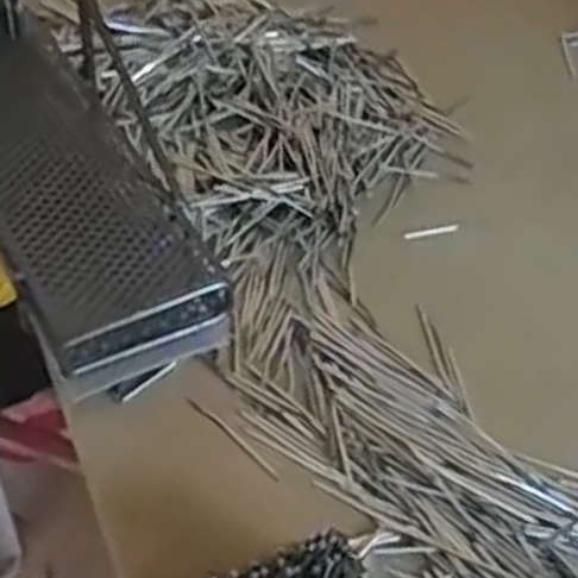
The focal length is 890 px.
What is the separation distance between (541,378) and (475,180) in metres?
0.26

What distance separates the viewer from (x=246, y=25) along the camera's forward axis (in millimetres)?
1092

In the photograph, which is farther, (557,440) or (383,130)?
(383,130)

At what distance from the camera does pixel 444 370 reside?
0.79 metres

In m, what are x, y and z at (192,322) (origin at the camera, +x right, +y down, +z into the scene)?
(-0.083, 0.029, 0.763)

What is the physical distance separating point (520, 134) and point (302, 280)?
0.35m

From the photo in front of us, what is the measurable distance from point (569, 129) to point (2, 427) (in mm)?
821

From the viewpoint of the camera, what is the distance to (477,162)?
0.98m

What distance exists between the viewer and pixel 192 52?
1058 millimetres

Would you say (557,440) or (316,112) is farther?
(316,112)

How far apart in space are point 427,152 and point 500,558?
1.599ft

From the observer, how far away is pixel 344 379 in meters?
0.77

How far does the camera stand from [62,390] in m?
0.72

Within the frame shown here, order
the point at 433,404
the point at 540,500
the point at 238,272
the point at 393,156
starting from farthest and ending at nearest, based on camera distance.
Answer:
the point at 393,156, the point at 238,272, the point at 433,404, the point at 540,500

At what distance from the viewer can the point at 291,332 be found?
80.3 centimetres

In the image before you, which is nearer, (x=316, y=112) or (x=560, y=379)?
(x=560, y=379)

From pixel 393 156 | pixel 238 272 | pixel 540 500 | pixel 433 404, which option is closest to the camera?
pixel 540 500

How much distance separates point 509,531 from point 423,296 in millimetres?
263

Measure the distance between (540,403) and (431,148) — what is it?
0.34 metres

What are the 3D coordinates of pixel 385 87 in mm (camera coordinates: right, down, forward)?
(115, -237, 1057)

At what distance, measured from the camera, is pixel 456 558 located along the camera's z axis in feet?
2.12

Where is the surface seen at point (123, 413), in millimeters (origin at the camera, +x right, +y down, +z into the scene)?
(-139, 105, 742)

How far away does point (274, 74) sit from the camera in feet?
3.39
